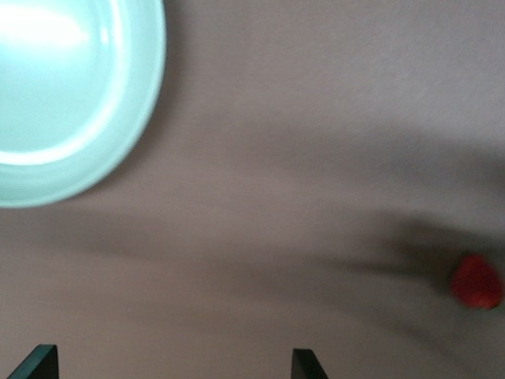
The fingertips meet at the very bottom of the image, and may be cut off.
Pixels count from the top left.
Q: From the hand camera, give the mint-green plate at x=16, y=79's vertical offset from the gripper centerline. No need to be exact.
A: I'd say 14 cm up.
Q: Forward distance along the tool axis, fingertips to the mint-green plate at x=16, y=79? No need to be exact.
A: Approximately 9 cm.
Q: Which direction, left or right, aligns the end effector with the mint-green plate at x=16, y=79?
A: For the mint-green plate at x=16, y=79, it's left.
